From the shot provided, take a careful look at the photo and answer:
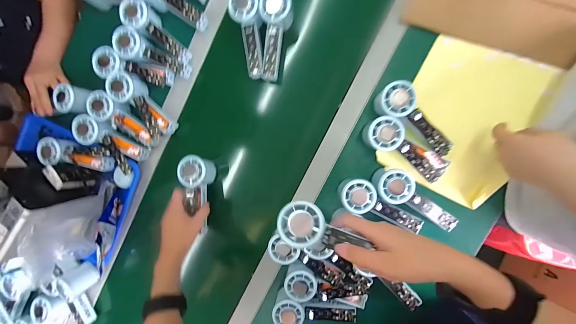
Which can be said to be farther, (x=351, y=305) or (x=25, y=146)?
(x=25, y=146)

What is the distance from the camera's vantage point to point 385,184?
413 millimetres

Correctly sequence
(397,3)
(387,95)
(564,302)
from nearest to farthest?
(387,95) → (397,3) → (564,302)

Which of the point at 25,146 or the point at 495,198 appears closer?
the point at 495,198

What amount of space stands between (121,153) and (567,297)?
1.396 m

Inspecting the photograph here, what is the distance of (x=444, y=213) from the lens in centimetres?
42.2

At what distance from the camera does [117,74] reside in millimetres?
499

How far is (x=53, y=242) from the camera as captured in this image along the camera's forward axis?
1.516ft

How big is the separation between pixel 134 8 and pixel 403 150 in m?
0.574

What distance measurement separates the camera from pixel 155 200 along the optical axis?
0.605 meters

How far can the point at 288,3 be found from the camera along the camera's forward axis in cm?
44.1

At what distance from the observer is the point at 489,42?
1.614 feet

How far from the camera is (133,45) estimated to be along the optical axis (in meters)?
0.489

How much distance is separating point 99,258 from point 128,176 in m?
0.168

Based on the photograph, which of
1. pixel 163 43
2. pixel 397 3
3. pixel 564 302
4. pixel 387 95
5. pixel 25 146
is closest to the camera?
pixel 387 95

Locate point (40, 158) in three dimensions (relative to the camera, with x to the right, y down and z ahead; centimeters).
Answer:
(-52.2, -0.8, 52.1)

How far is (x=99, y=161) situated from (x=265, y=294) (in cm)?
45.3

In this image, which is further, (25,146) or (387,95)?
(25,146)

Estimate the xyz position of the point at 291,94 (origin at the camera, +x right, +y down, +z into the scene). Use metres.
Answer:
(0.016, -0.302, 1.107)

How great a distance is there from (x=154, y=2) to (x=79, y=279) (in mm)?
603

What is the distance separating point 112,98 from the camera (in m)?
0.500

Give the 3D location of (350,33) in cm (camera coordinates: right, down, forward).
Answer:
(25.0, -51.7, 99.4)

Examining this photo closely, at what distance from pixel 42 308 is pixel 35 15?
2.391 ft
